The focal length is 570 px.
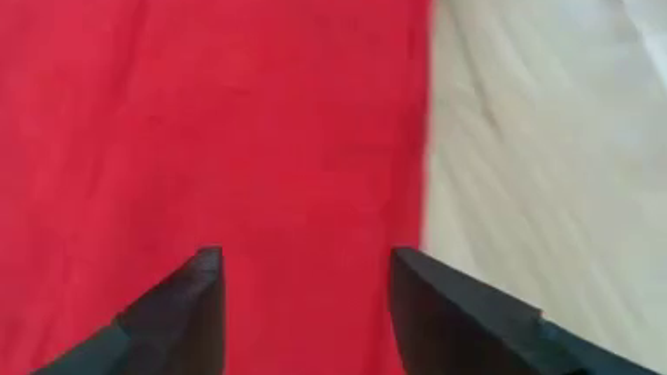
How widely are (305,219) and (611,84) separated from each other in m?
0.130

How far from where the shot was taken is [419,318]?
93 mm

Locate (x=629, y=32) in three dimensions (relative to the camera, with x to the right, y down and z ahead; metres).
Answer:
(0.116, -0.062, 0.241)

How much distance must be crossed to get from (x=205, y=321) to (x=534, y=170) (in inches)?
6.61

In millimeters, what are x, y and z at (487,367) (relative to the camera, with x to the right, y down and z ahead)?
(19, 22, 73)

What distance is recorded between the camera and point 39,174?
0.636ft

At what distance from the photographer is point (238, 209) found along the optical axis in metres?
0.200

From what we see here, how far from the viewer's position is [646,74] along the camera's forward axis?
236mm

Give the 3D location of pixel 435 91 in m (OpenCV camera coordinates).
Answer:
(0.038, -0.037, 0.224)

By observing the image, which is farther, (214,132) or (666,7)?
(666,7)

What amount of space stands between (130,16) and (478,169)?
14.7 centimetres

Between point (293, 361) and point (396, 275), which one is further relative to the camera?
point (293, 361)

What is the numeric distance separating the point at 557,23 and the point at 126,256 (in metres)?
0.190

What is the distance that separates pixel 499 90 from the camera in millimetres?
227

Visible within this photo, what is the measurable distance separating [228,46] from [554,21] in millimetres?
131

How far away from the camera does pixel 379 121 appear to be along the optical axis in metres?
0.217

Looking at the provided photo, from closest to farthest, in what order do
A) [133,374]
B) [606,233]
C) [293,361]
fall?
[133,374] → [293,361] → [606,233]

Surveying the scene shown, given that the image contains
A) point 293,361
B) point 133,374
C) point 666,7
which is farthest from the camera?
point 666,7

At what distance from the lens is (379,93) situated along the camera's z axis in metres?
0.221

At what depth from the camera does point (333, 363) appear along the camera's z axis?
189 mm

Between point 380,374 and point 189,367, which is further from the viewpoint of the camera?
point 380,374

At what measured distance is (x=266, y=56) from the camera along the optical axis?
220 mm
